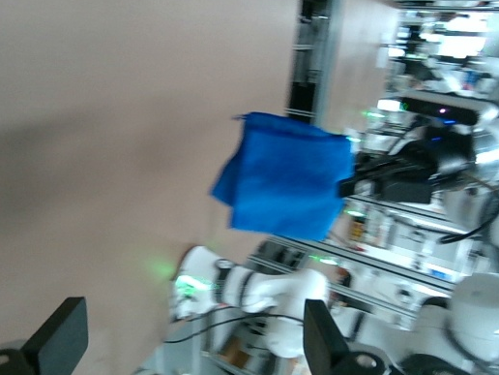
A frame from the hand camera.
How far is the towel at [285, 176] from where the picture was taken? Reply in plain English.
Around 18.5 in.

In the wrist camera, up or down from the end effector centerline, how far is the towel at [285, 176]? Reply in plain English.
About 1.5 in up.

Sideways move to line up with the towel at [285, 176], please. Reply in plain English.
3.7 in right to line up with the towel at [285, 176].

